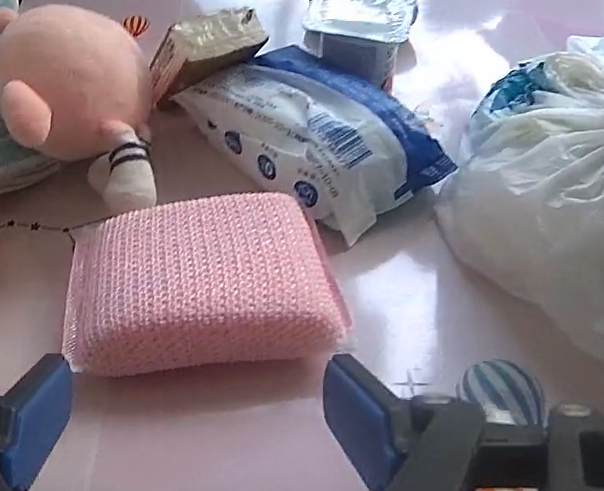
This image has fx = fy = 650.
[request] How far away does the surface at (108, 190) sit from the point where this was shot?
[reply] Somewhere near 29.4 cm.
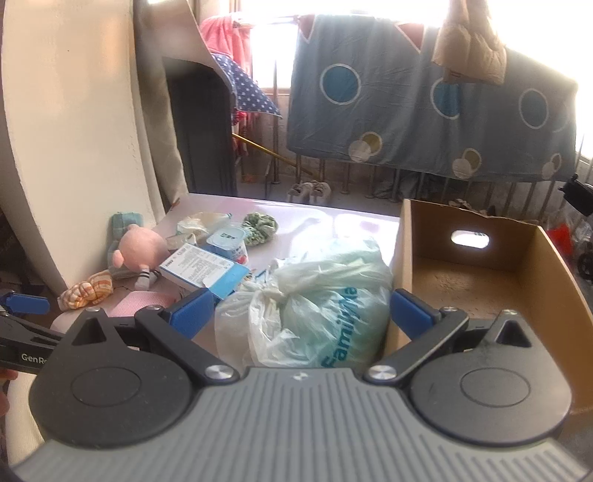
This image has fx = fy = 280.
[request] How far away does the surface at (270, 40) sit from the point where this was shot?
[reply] Somewhere near 132.3 cm.
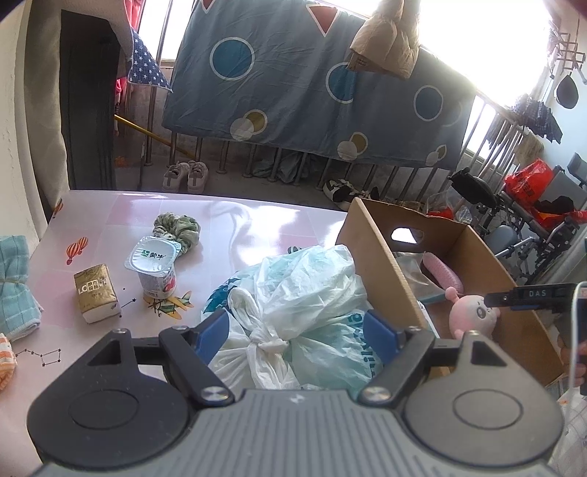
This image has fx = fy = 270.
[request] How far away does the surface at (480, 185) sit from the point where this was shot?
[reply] Somewhere near 113.9 cm.
